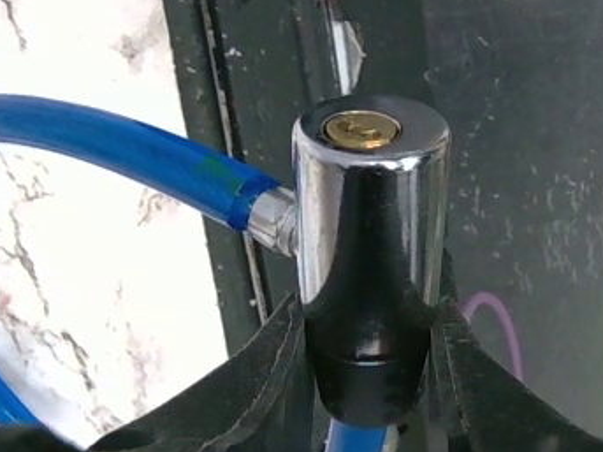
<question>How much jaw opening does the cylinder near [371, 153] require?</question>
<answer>around 2.4 cm</answer>
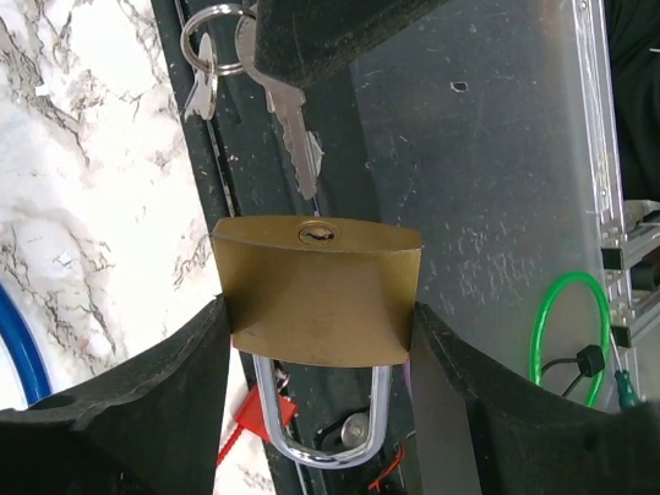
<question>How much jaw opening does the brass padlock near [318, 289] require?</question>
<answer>around 5.4 cm</answer>
